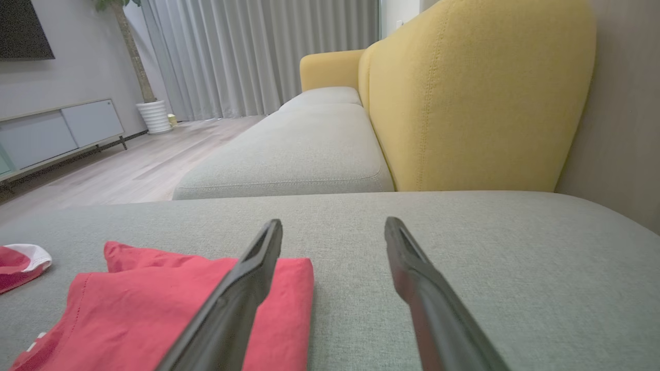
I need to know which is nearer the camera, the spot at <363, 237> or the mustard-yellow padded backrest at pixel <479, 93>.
the spot at <363, 237>

